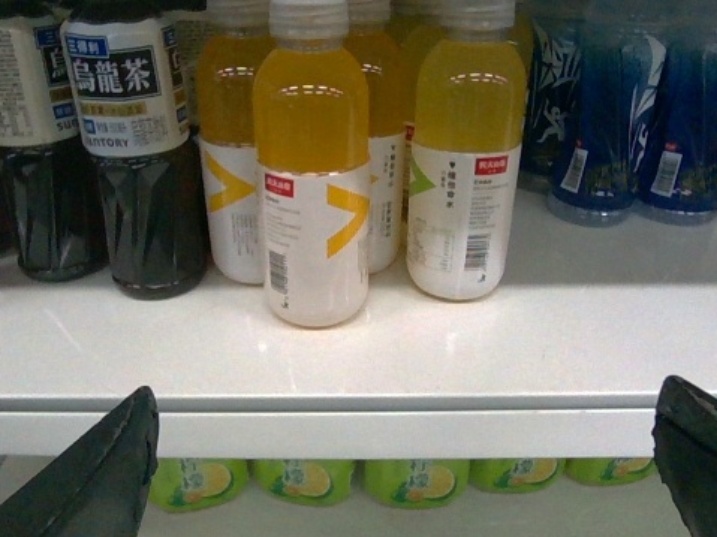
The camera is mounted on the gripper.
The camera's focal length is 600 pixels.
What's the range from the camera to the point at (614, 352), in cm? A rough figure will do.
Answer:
35 cm from the camera.
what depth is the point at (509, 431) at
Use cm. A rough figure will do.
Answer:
That's 32 cm.
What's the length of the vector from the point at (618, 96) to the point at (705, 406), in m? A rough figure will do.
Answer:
They're about 0.42 m apart.
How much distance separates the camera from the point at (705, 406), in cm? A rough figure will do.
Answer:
Somewhere near 9 cm.
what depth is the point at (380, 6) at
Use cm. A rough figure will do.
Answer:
The point at (380, 6) sits about 35 cm away.
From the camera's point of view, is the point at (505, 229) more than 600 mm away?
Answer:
No
